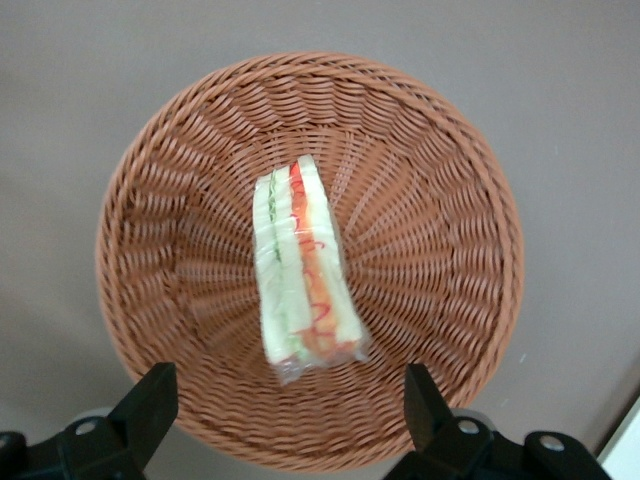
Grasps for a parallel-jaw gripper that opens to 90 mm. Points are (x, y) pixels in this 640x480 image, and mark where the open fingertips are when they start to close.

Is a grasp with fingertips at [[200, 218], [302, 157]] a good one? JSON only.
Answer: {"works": false, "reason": "slips"}

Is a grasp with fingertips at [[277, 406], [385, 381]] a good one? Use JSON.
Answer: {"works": false, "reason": "misses"}

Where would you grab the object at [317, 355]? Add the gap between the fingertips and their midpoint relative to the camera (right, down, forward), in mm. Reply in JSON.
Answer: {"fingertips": [[249, 311], [362, 280]], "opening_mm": 66, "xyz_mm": [-10, 28, 216]}

